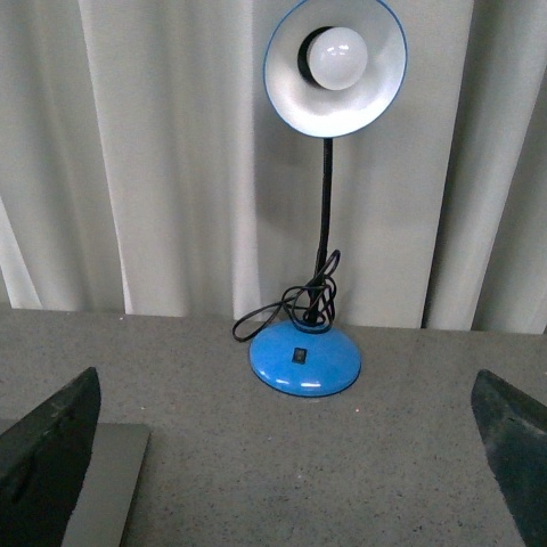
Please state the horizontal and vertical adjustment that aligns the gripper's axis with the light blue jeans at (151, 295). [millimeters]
I'd need a view that shows the light blue jeans, and this one doesn't.
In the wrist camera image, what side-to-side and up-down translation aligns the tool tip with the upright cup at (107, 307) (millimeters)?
I'd need a view that shows the upright cup, and this one doesn't.
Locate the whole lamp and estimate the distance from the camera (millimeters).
(329, 67), 369 mm
